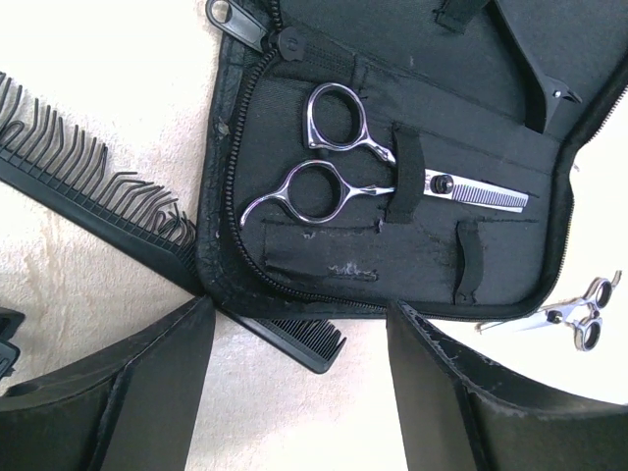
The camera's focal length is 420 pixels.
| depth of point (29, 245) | 4.9 inches. |
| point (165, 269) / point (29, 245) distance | 1.6 inches. |
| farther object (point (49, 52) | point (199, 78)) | Point (199, 78). |
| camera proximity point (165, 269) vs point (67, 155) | Point (67, 155). |
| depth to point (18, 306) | 4.9 inches. |
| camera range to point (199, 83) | 5.6 inches. |
